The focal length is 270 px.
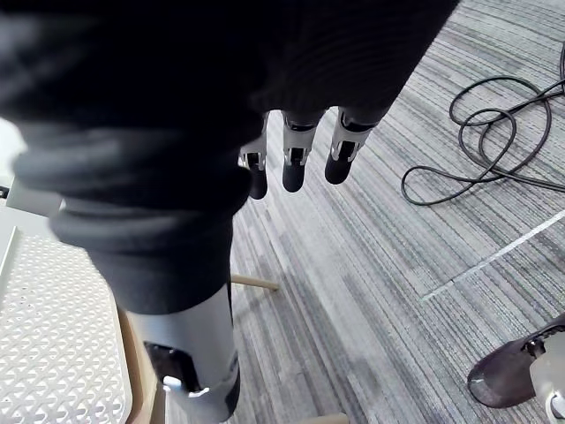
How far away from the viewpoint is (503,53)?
0.517 m

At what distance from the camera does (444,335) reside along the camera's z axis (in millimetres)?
465

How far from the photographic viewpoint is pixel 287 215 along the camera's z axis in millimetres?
849

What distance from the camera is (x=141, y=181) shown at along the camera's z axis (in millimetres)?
45

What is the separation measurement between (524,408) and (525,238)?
252 mm

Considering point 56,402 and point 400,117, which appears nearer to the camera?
point 56,402

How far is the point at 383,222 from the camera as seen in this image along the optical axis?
0.607 m

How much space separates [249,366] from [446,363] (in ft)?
1.710

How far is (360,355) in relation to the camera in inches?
21.81

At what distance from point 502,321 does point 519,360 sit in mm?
59

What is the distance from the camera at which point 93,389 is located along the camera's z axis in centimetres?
28.5

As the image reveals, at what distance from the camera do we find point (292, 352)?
67.9 centimetres

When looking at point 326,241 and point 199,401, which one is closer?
point 199,401

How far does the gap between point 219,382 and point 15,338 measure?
337mm

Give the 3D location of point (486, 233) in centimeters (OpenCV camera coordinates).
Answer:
(37.3, 1.9, 46.5)

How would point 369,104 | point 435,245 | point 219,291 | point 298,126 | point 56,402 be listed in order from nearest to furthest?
point 219,291 < point 369,104 < point 298,126 < point 56,402 < point 435,245

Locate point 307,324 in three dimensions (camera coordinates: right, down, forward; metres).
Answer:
(0.085, 0.257, 0.672)

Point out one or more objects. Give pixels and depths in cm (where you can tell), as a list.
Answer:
- pale wooden rod (257, 282)
- laundry basket (53, 336): 30.5 cm
